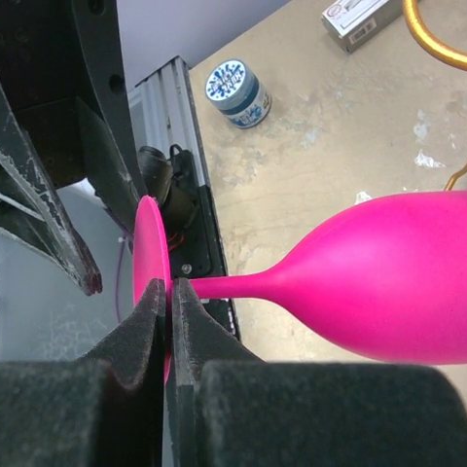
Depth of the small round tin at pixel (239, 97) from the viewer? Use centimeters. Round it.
53
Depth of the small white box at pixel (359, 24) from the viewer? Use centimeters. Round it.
49
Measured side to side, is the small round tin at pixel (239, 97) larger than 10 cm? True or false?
false
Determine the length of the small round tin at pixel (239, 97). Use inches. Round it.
4
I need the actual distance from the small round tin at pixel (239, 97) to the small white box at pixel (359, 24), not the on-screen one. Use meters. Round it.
0.16
